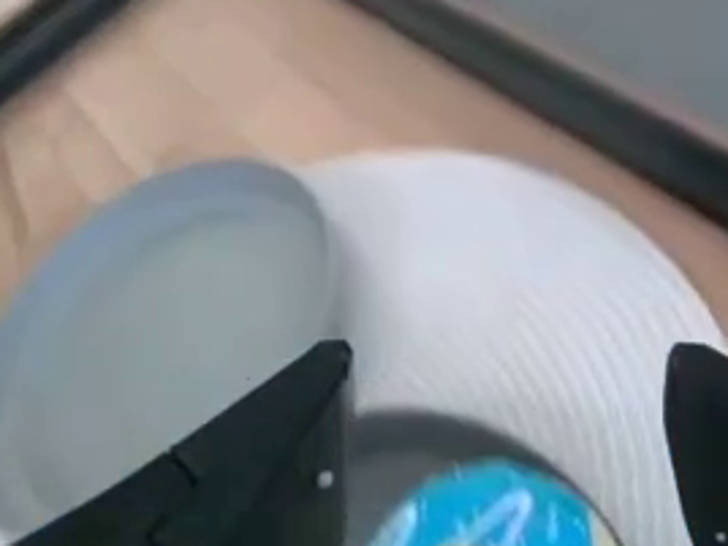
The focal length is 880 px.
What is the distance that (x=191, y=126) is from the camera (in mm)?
511

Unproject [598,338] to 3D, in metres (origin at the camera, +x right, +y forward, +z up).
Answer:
(0.081, 0.300, -0.022)

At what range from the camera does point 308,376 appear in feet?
0.318

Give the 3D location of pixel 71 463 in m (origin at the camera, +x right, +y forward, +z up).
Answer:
(-0.125, 0.389, -0.082)

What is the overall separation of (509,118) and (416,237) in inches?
2.85

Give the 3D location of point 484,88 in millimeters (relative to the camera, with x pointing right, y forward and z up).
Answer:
(57, 412, 87)

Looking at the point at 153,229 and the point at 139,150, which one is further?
the point at 139,150

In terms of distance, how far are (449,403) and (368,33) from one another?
0.801 ft

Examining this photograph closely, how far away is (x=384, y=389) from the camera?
335mm

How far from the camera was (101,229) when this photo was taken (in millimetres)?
452

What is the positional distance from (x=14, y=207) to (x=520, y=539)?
16.36 inches

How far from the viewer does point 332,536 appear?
10.0 cm

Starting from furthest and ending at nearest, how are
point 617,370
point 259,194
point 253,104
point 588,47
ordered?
point 588,47
point 253,104
point 259,194
point 617,370

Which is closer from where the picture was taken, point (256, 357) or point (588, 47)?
point (256, 357)

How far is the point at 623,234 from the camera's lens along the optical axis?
320mm

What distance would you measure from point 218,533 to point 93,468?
0.337 metres

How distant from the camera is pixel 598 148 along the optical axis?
35.7cm

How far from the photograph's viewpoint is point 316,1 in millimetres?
527

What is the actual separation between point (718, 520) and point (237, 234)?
0.349 metres

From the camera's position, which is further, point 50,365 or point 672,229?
point 50,365

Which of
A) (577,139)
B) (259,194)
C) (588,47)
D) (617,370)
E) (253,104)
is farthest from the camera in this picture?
(588,47)

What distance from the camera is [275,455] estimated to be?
7.8 cm

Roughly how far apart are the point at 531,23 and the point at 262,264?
141.7cm
